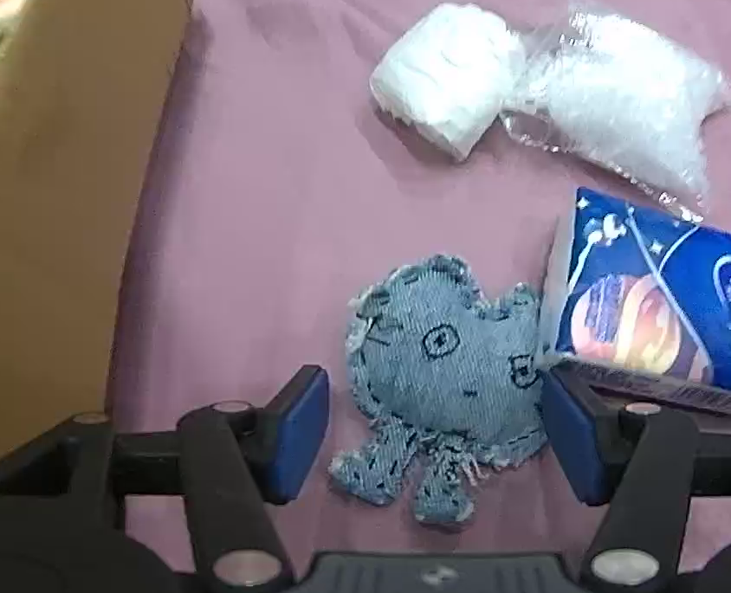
Need the farther of the point at (685, 588) and the point at (717, 96) from the camera. the point at (717, 96)
In three-dimensional space, how far apart are the point at (717, 96) and the point at (506, 450) (centimetres)? A rough figure will do. 14cm
Between the point at (167, 7) and the point at (506, 450), which is further from where the shot was taken? the point at (167, 7)
What's the camera's distance to the point at (394, 406) (centimetres)? A rough figure will do. 17cm
Say the depth of the point at (234, 454). Measure in centimetres. A rough figure will do. 9cm
Range to the point at (239, 37) (centimetres)? A rough figure will do. 24cm
Estimate the distance that separates the point at (394, 406) and the point at (167, 7). Measure in centimetres. A rough figure will do. 15cm
Let me check the distance from the point at (234, 454) to the point at (685, 588). Measure in centimetres. A rough figure will do. 6cm
